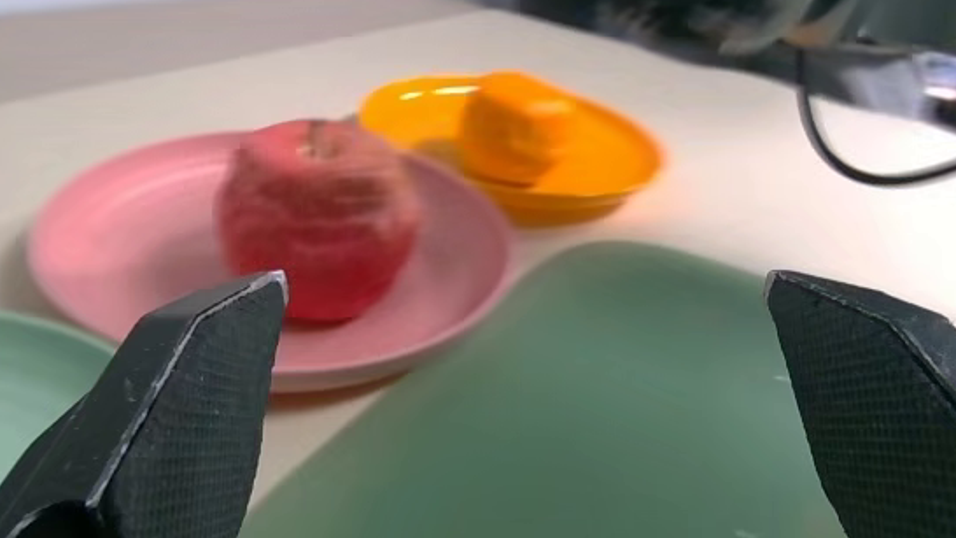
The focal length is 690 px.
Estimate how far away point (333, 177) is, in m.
0.244
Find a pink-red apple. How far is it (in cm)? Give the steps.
Location: (317, 202)
Edges: (231, 164), (400, 267)
Apparent size = sqrt((400 - 231)^2 + (267 - 164)^2) = 198 px
Actual size: about 7.3 cm
Depth = focal length * actual size / apparent size = 690 * 7.3 / 198 = 25.4 cm
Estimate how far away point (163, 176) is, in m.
0.332
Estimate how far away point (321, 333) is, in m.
0.265
